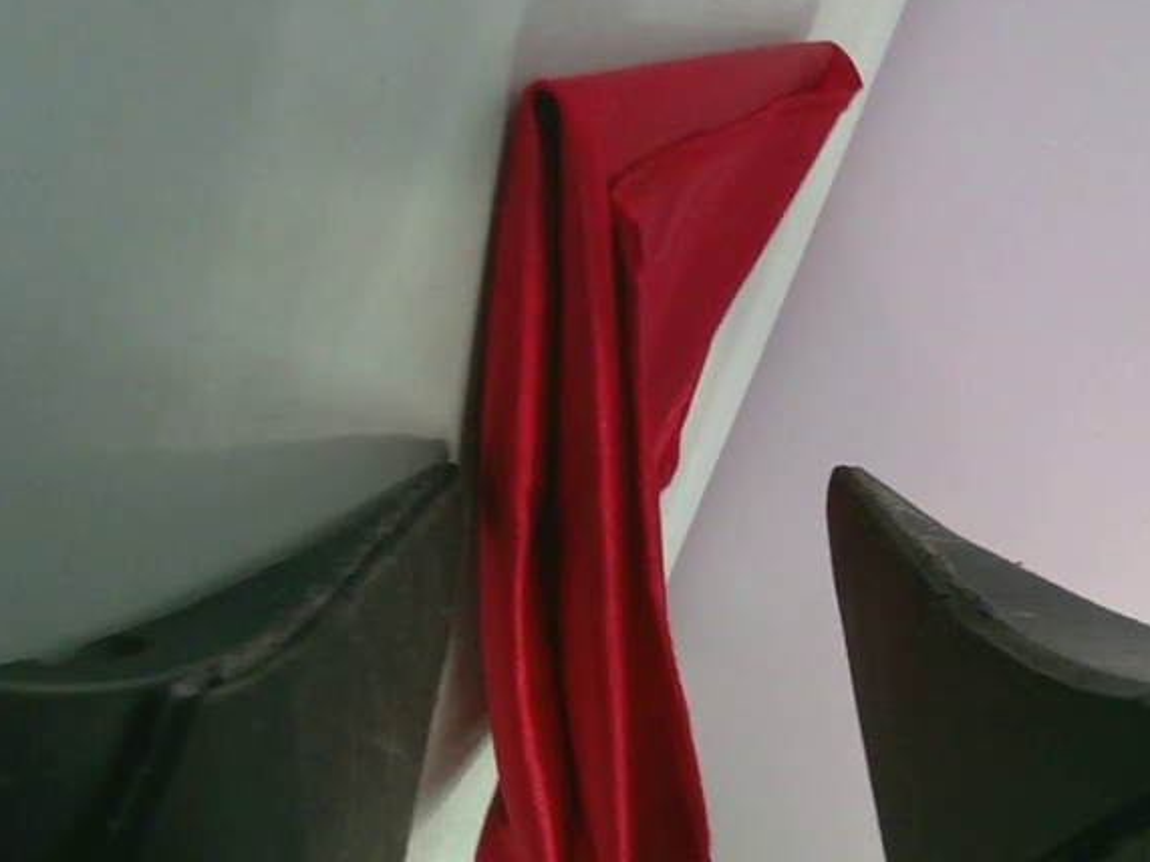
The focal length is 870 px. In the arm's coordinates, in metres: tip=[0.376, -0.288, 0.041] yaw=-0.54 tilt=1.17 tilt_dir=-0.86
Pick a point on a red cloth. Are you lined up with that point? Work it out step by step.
Red cloth: at (663, 152)
Where the gripper would land if it went straight down: (611, 469)
Gap right in the image ≈ 0.060 m
Gap up in the image ≈ 0.008 m
Image right, in the arm's axes = (cos(yaw), sin(yaw)) = (cos(-0.54), sin(-0.54)) = (0.858, -0.514)
Image up, in the arm's axes = (-sin(yaw), cos(yaw)) = (0.514, 0.858)
Move = gap right * image right + gap up * image up = 0.060 * (0.858, -0.514) + 0.008 * (0.514, 0.858) = (0.056, -0.024) m
Target = tip + move = (0.376, -0.288) + (0.056, -0.024) = (0.432, -0.312) m
Distance to move = sqrt(0.056^2 + (-0.024)^2) = 0.061 m
Lined up (within 0.02 m)? 0.061 >= 0.02, so no
